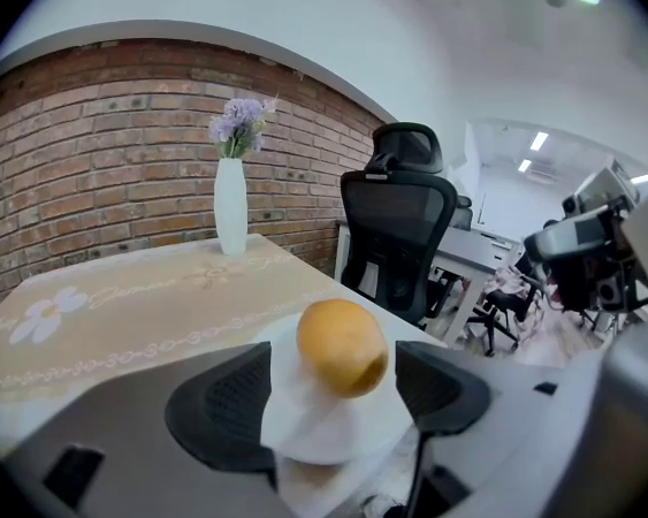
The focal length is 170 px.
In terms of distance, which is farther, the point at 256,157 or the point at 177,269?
the point at 256,157

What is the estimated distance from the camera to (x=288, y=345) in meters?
0.172

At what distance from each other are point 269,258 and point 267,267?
0.158 feet

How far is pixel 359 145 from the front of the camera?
3.083ft

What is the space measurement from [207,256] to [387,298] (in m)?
0.710

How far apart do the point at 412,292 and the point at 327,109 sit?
0.981 metres

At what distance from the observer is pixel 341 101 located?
29.32 inches

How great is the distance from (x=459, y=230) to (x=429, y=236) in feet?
3.607

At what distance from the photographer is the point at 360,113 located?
0.850 m

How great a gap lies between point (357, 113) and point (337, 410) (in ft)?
4.051

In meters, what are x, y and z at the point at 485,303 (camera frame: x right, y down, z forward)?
(1.198, 0.340, 0.975)

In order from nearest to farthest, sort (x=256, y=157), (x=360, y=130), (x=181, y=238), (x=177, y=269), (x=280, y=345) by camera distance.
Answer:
(x=280, y=345) → (x=177, y=269) → (x=181, y=238) → (x=256, y=157) → (x=360, y=130)

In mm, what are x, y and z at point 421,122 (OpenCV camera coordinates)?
(778, -1123, 1067)

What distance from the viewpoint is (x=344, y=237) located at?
1007mm

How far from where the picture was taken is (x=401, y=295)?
72.0 centimetres

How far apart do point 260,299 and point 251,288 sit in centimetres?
3.6

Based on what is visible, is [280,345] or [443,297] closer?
[280,345]

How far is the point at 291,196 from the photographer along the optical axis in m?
0.787

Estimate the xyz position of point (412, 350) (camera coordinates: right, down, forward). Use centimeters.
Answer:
(4.0, 4.2, 6.8)

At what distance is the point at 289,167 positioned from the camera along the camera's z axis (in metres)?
0.728

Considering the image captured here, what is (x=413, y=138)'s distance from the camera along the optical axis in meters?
0.502

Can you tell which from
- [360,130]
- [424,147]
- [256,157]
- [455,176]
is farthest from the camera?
[455,176]

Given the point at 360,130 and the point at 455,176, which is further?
the point at 455,176
